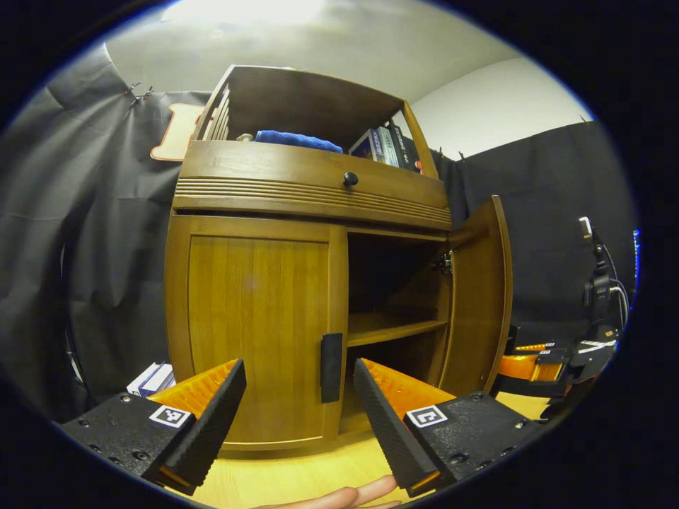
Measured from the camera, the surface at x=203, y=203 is 26.8cm away.
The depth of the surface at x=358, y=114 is 66.1cm.
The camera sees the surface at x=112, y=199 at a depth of 39.6cm.
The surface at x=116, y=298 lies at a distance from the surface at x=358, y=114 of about 103.8cm.
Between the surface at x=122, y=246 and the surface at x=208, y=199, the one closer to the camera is the surface at x=208, y=199.
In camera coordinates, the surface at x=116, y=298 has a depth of 39.0cm.
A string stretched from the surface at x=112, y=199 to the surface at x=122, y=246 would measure 17.9cm.
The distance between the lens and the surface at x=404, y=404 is 8.8cm.
